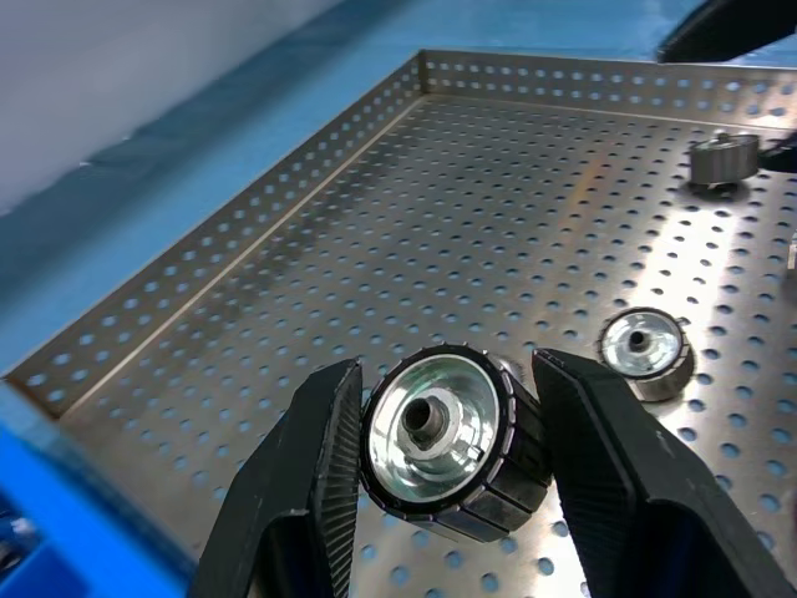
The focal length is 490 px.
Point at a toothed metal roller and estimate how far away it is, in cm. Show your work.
Location: (455, 460)
Edges: (425, 527), (493, 357)
Span in pixels = √((493 - 425)² + (527 - 357)²) = 183 px
True span ≈ 3.4 cm
Distance from the camera = focal length · true span / span in pixels = 490 · 3.4 / 183 = 9.1 cm
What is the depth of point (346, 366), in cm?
9.6
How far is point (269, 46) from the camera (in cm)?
59.8
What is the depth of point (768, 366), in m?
0.210
